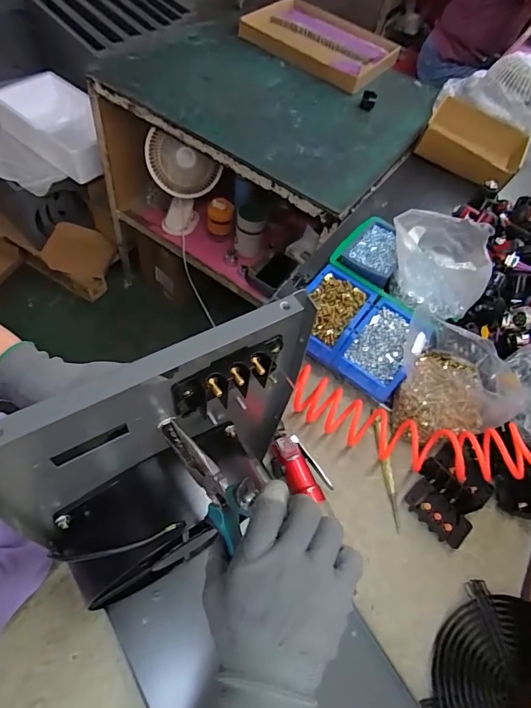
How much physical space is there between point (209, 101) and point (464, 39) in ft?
4.097

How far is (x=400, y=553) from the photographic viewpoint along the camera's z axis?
0.562 metres

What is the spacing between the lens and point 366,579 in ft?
1.773

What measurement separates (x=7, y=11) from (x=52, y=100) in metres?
0.457

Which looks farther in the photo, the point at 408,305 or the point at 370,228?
the point at 370,228

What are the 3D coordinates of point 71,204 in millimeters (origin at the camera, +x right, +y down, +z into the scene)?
(-720, -552, 1534)

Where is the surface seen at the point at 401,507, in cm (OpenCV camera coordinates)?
(20.0, 22.6, 60.1)

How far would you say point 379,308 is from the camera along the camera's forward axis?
70.8 cm

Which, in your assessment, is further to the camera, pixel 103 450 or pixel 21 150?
pixel 21 150

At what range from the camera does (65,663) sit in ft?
1.471

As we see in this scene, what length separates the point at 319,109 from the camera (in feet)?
3.665

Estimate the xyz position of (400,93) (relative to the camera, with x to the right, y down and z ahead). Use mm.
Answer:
(387, -744, 1209)

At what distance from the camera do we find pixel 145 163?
4.016 ft

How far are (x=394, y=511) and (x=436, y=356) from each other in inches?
10.05

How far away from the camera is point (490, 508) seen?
2.040ft

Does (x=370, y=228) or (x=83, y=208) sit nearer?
(x=370, y=228)

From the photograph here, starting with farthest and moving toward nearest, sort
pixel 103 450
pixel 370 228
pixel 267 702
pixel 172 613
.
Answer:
pixel 370 228 → pixel 172 613 → pixel 103 450 → pixel 267 702

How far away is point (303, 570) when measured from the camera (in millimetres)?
258

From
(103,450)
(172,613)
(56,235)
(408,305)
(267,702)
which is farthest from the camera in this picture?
(56,235)

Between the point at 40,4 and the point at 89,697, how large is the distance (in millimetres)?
1936

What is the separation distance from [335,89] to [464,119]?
35.7 cm

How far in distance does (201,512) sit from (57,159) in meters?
1.353

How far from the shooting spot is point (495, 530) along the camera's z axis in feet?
2.002
